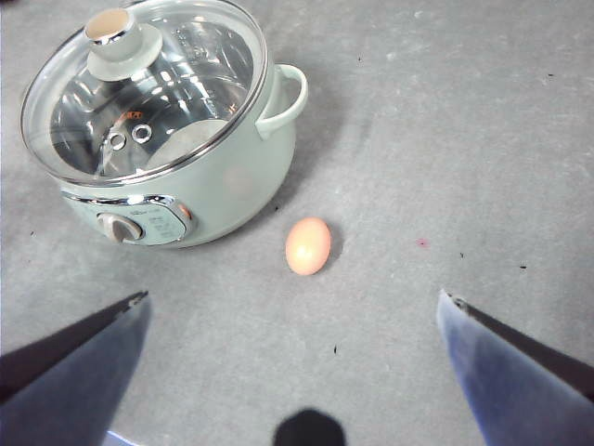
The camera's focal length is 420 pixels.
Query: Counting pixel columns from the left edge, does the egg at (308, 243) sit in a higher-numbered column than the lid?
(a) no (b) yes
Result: b
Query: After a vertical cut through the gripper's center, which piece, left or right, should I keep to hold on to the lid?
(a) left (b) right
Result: a
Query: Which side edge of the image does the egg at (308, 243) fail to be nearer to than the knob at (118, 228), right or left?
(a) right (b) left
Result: b
